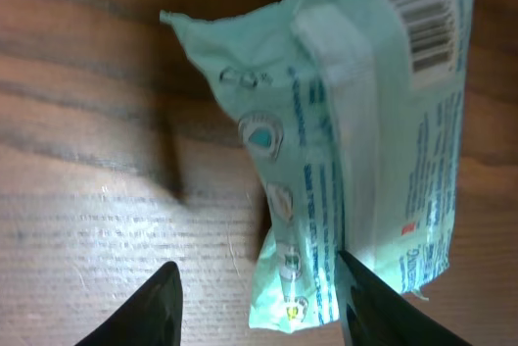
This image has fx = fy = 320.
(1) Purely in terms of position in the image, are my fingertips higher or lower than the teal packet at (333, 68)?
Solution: Lower.
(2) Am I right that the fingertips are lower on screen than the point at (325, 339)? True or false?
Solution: False.
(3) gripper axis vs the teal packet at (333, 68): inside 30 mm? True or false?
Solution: False.
